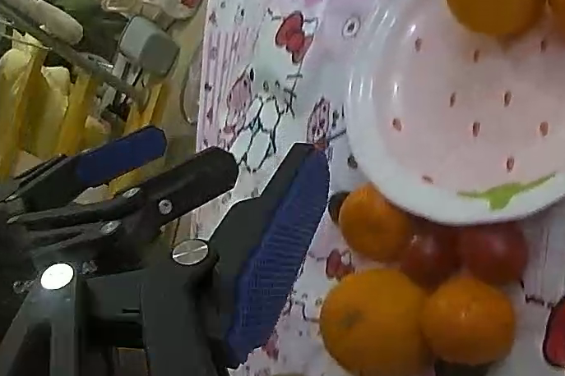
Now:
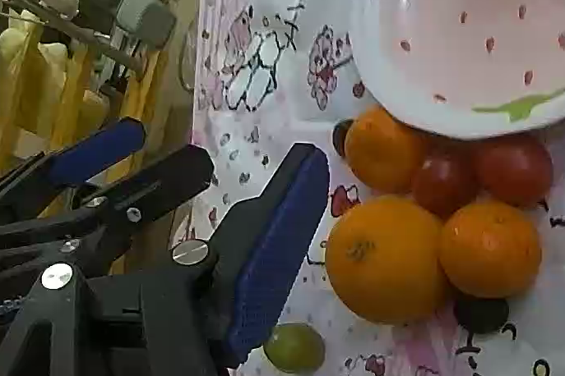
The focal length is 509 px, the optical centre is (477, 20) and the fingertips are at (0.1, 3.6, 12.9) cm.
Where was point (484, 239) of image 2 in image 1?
[464, 310]
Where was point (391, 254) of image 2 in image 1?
[379, 314]
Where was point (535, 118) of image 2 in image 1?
[513, 208]
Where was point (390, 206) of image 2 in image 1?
[379, 274]
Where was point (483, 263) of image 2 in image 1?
[463, 330]
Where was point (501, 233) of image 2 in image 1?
[479, 306]
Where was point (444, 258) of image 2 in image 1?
[427, 325]
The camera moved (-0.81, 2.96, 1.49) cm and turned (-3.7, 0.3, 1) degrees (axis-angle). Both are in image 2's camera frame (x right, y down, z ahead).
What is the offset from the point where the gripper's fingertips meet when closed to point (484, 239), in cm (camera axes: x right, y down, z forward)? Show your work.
Match in image 1: (464, 310)
Lens distortion: too large to triangulate
Depth by eye: about 18.9 cm
Right of the camera: about 0.3 cm
Down from the camera: about 8.7 cm
From the fingertips = (right, down, depth) - fingertips = (0.3, 8.7, 18.9) - (0.1, 3.6, 12.9) = (0.2, 5.1, 6.0) cm
Is that point where the fingertips would close? no
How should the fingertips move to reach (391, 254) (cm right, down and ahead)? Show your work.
Match in image 1: (379, 314)
Lens distortion: too large to triangulate
Depth by eye: about 19.6 cm
Right of the camera: about -3.7 cm
Down from the camera: about 9.8 cm
From the fingertips = (right, down, depth) - fingertips = (-3.7, 9.8, 19.6) - (0.1, 3.6, 12.9) = (-3.8, 6.2, 6.7) cm
Is that point where the fingertips would close? no
